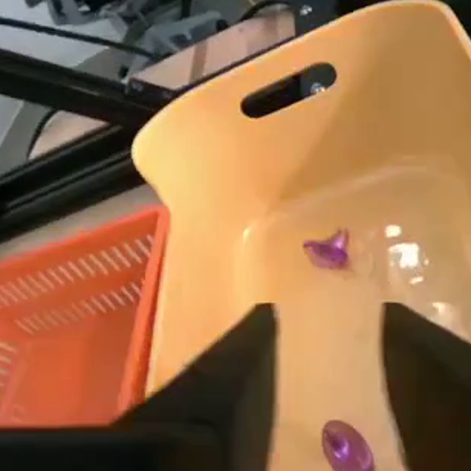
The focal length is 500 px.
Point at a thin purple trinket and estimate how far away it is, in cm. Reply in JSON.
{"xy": [343, 442], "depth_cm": 17.7}
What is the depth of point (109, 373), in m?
0.256
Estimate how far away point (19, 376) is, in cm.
28.0
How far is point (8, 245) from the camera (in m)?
0.387
